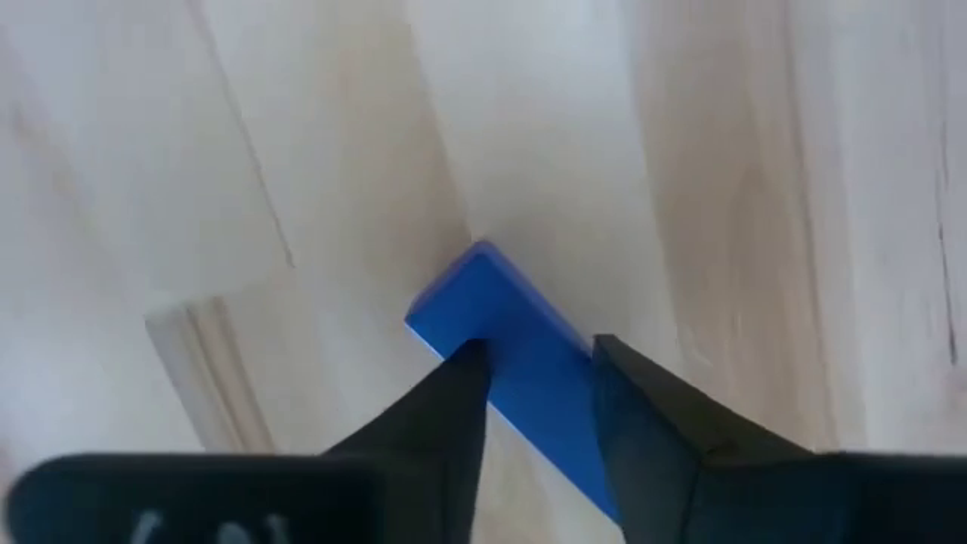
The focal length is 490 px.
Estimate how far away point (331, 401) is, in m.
0.12
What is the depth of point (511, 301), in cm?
9.9
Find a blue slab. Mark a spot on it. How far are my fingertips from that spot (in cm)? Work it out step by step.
Where the fingertips would meet: at (537, 358), depth ≈ 10.9 cm
Blue slab: at (481, 302), depth ≈ 9.9 cm
Ahead = object depth - fingertip depth = 9.9 - 10.9 = -1.0 cm
Right of the fingertips ≈ -1.2 cm
Down from the fingertips ≈ -1.3 cm
Total distance = √(ahead² + right² + down²) = √((-1.0)² + (-1.2)² + (-1.3)²) = 2.0 cm
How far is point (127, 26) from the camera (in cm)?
9.7
